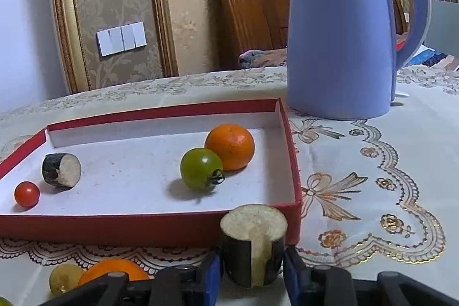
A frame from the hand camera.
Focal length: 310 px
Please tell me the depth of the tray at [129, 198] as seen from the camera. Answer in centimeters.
The tray at [129, 198] sits about 25.4 cm away.
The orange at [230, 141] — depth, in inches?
The orange at [230, 141] sits about 10.2 in away.
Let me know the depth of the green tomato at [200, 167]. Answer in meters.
0.238 m from the camera.
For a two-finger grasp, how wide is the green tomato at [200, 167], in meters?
Around 0.035 m across.
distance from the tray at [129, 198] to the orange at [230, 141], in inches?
About 4.0 in.
